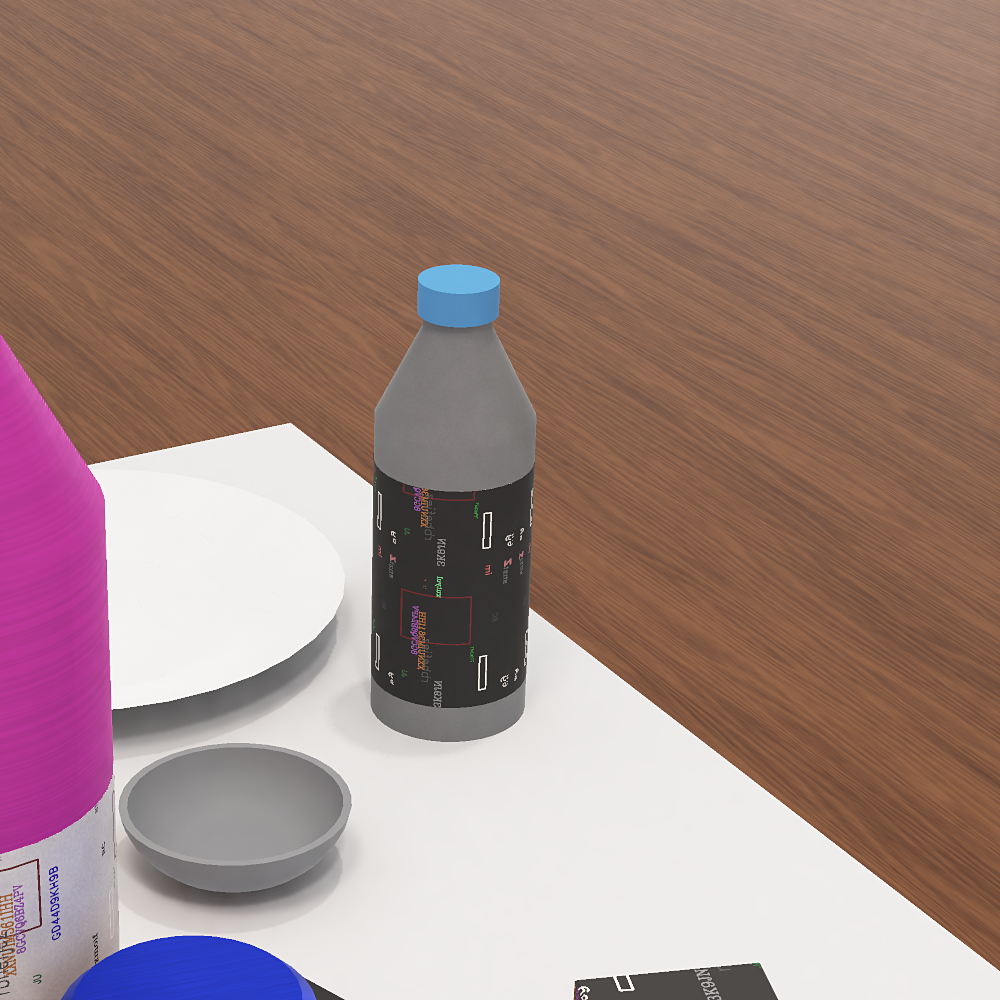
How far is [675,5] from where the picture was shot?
5.205 metres

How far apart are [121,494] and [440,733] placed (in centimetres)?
22.9

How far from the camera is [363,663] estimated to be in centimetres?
111.0

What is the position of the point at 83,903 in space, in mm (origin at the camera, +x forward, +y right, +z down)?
(720, -109, 105)

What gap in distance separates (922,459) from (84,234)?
4.321ft

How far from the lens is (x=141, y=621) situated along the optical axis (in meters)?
1.128

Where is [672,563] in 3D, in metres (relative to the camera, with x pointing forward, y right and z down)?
(3.077, 0.192, 0.071)

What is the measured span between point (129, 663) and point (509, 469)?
0.613ft

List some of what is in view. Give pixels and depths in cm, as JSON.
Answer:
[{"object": "bottle", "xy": [452, 521], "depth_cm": 101.6}]

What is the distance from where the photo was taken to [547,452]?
3.338 m

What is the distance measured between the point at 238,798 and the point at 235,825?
1.2 centimetres

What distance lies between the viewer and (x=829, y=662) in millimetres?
2879

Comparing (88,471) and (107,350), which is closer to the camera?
(88,471)

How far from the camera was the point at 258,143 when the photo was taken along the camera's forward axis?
14.362 ft

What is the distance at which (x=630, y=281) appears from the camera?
12.705 feet

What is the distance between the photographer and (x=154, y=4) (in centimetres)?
509.7

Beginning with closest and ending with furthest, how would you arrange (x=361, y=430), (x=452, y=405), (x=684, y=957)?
1. (x=684, y=957)
2. (x=452, y=405)
3. (x=361, y=430)

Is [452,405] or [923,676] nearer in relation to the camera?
[452,405]
